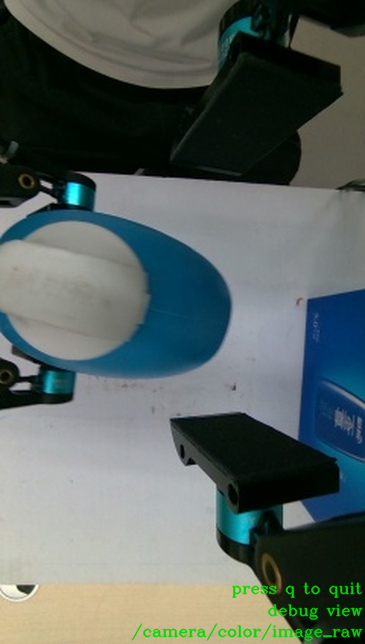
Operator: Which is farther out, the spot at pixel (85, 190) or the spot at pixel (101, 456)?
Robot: The spot at pixel (101, 456)
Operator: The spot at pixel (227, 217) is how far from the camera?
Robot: 41.3 centimetres
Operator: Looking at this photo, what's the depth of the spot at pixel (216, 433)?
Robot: 9.2 centimetres
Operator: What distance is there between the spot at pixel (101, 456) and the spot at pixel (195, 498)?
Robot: 12.8 centimetres
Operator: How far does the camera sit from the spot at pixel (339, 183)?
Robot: 112.6 centimetres
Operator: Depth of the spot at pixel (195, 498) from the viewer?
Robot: 40.6 centimetres
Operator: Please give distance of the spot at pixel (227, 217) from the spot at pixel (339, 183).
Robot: 92.9 centimetres
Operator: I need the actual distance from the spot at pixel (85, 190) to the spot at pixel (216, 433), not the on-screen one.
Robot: 11.1 centimetres
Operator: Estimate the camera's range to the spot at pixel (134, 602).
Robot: 41.9 centimetres
